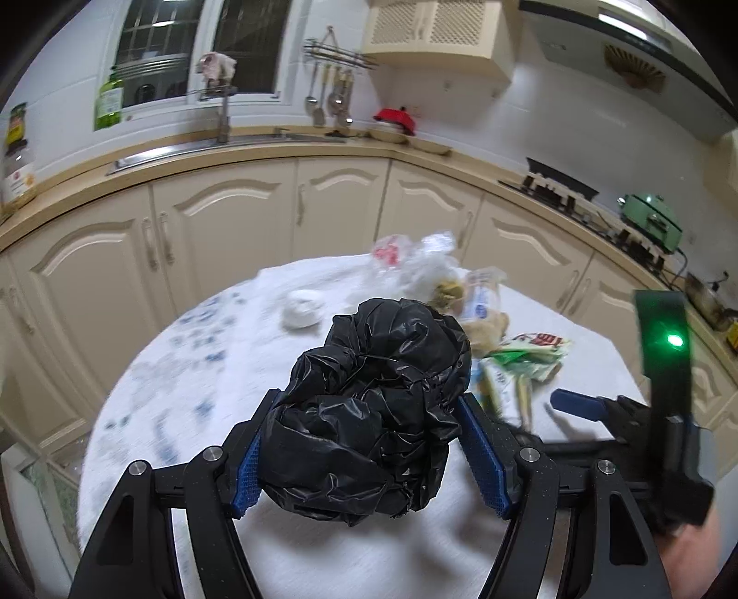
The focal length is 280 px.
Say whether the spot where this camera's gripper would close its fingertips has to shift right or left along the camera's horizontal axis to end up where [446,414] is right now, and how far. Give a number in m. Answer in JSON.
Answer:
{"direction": "right", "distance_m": 0.028}

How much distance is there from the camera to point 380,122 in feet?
4.453

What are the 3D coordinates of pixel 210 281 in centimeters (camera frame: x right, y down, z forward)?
(-44.7, -11.7, 72.6)

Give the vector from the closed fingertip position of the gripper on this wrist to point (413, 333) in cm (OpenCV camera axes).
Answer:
(1.8, -3.1, 0.1)

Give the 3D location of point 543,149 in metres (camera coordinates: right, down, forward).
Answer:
(0.802, -0.821, 1.040)

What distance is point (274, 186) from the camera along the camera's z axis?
2.366 ft

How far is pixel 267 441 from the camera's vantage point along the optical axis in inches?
3.40

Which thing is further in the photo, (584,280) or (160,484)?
(584,280)

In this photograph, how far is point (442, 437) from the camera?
10.0cm

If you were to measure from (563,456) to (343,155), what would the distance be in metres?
0.948

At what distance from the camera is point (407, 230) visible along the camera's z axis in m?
1.106

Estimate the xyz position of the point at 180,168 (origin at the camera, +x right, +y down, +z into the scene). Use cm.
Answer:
(-42.8, -34.8, 48.9)

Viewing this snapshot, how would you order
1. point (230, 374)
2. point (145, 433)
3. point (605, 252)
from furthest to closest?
point (605, 252) > point (230, 374) > point (145, 433)

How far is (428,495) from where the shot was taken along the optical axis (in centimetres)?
10.2

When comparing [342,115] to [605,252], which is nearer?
[605,252]

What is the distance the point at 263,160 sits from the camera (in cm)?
64.8

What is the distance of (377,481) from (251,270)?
84.3cm

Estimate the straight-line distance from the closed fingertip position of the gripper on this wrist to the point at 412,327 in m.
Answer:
0.038

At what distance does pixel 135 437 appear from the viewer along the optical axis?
0.146 meters

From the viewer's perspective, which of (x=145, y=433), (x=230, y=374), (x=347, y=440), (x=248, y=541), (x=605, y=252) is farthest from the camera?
(x=605, y=252)

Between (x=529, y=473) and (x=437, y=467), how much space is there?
0.044 meters

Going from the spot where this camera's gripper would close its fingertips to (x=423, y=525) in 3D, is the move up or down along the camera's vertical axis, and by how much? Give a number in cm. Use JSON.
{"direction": "down", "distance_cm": 8.5}

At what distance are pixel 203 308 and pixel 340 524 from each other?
238 mm

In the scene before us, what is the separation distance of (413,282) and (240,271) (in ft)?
2.183

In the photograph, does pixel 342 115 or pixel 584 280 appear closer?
pixel 584 280

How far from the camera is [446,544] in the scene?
13.7 centimetres

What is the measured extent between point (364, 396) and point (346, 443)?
2.2 centimetres
